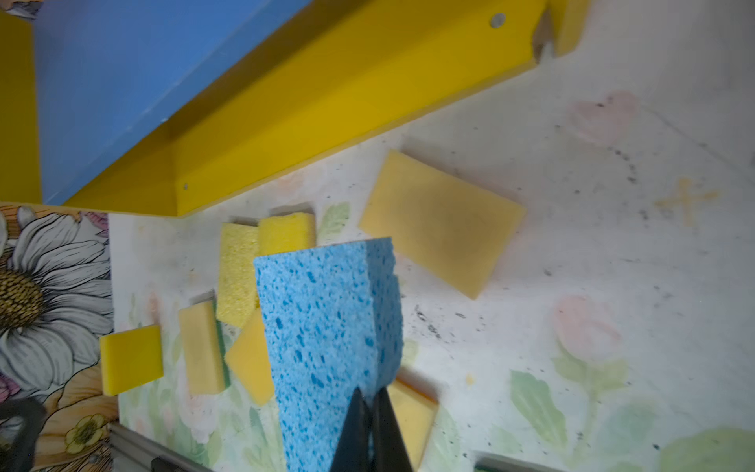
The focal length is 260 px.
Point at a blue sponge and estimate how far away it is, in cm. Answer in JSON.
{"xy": [328, 290], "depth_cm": 8.9}
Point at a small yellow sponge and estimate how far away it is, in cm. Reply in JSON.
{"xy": [129, 349], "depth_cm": 42.1}
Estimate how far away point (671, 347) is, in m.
0.16
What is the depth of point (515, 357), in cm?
19.8
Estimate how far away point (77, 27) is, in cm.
22.9
